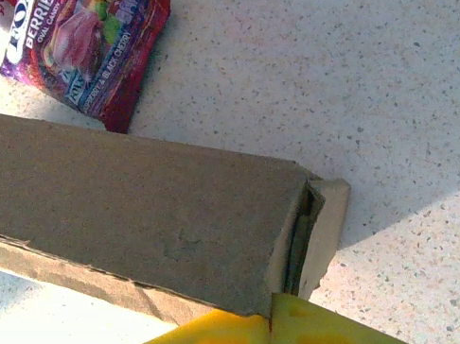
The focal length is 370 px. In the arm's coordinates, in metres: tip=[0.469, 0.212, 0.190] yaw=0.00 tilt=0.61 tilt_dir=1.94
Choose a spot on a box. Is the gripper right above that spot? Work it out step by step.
Box: pixel (168, 231)
Where the gripper would land: (332, 248)
Offset right in the image ≈ -0.024 m
Offset up in the image ≈ 0.021 m
Image right, in the arm's axes = (cos(yaw), sin(yaw)) = (cos(0.00), sin(0.00)) = (1.000, 0.000)
Image up, in the arm's axes = (-sin(yaw), cos(yaw)) = (0.000, 1.000)
Move = offset right × image right + offset up × image up = -0.024 × (1.000, 0.000) + 0.021 × (0.000, 1.000) = (-0.024, 0.021) m
Goal = tip + move = (0.469, 0.212) + (-0.024, 0.021) = (0.445, 0.233) m
Length of the move = √((-0.024)² + 0.021²) = 0.032 m
Lined up (within 0.02 m)? 0.032 ≥ 0.02, so no
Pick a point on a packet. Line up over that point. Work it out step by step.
Packet: pixel (89, 20)
Where the gripper would land: (332, 248)
Offset right in the image ≈ -0.174 m
Offset up in the image ≈ 0.173 m
Image right, in the arm's axes = (cos(yaw), sin(yaw)) = (cos(0.00), sin(0.00)) = (1.000, 0.000)
Image up, in the arm's axes = (-sin(yaw), cos(yaw)) = (0.000, 1.000)
Move = offset right × image right + offset up × image up = -0.174 × (1.000, 0.000) + 0.173 × (0.000, 1.000) = (-0.174, 0.173) m
Goal = tip + move = (0.469, 0.212) + (-0.174, 0.173) = (0.295, 0.385) m
Length of the move = √((-0.174)² + 0.173²) = 0.245 m
Already lined up (within 0.02 m)? 0.245 ≥ 0.02, so no
